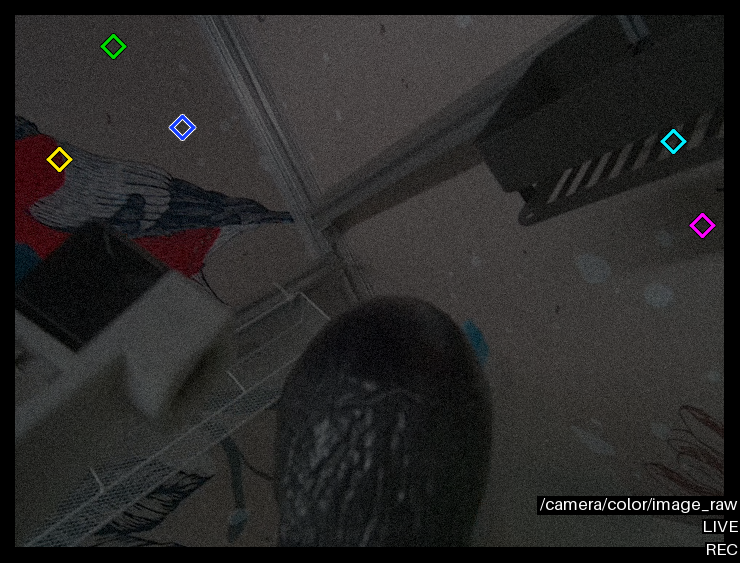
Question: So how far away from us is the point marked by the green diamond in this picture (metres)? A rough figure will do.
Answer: 0.63

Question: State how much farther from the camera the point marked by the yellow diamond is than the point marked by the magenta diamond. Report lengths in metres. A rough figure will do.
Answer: 0.18

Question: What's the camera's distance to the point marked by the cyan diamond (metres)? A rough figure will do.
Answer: 0.25

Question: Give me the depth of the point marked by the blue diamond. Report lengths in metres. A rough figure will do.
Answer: 0.66

